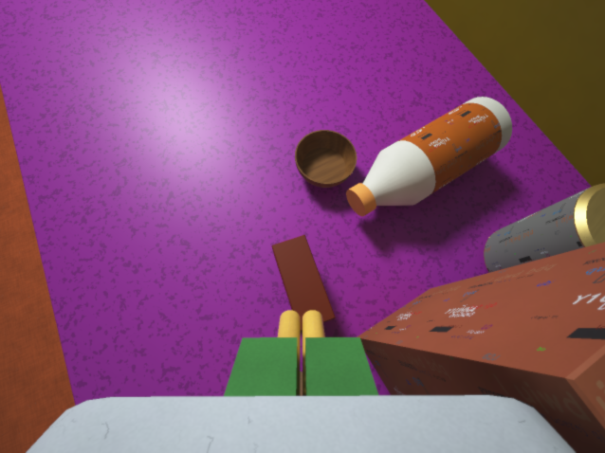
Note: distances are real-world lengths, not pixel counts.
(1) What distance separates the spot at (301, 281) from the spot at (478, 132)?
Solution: ~22.0 cm.
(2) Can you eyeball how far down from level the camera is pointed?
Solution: ~71°.
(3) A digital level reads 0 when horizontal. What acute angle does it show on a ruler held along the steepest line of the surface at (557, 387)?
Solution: ~90°.
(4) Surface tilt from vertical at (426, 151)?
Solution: ~90°.
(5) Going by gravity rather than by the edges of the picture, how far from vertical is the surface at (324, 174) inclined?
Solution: ~90°.
